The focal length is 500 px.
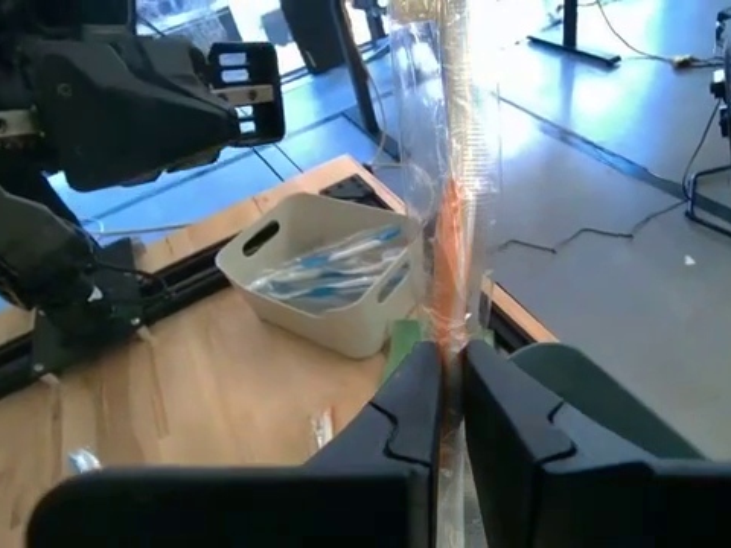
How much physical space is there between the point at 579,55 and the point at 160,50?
10.429 ft

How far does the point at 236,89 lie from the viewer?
11.12 inches

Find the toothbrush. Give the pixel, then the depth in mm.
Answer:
[456,137], 93 mm

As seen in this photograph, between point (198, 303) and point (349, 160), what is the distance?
314mm

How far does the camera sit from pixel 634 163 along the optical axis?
6.402 ft

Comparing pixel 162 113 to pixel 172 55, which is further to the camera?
pixel 172 55

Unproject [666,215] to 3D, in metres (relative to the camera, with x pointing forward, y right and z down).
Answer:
(1.682, 1.086, -0.212)

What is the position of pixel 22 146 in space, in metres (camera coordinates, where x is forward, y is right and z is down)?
(0.218, -0.143, -0.053)

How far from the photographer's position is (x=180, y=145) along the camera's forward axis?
203 millimetres

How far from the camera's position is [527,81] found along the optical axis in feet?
9.04

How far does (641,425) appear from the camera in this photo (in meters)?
0.30

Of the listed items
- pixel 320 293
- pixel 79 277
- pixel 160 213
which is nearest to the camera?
pixel 320 293

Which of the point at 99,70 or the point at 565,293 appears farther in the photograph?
the point at 565,293

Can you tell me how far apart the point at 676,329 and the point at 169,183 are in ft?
8.56

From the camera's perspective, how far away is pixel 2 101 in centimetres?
22.1

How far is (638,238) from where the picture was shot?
5.372ft

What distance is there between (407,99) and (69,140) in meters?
0.17

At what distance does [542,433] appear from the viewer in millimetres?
62
